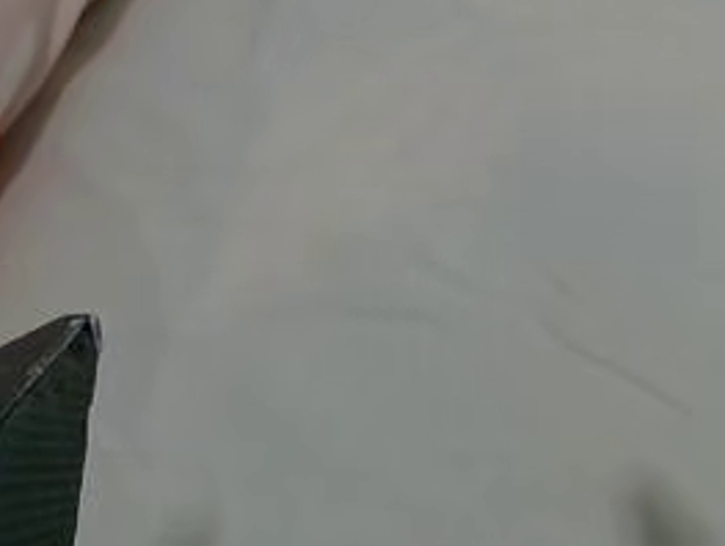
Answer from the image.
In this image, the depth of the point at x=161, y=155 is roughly 0.289m.
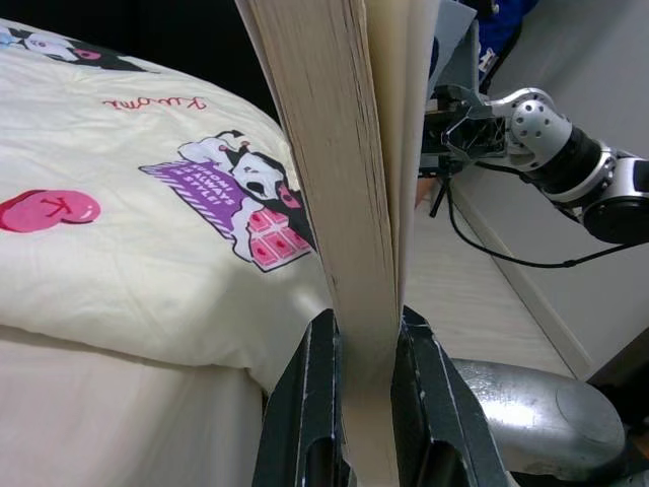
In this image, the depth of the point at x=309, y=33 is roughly 0.064m.
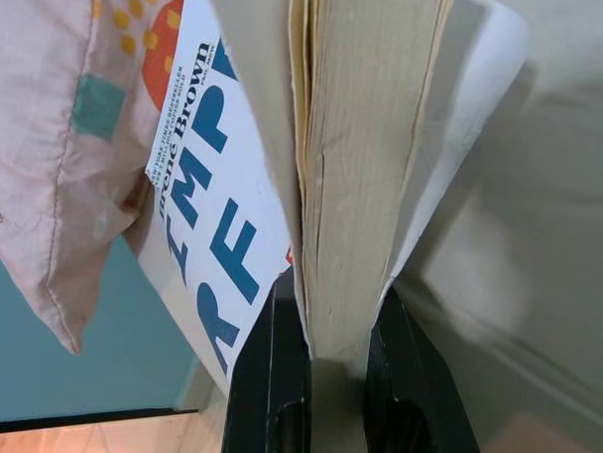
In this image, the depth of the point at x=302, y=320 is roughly 0.072m.
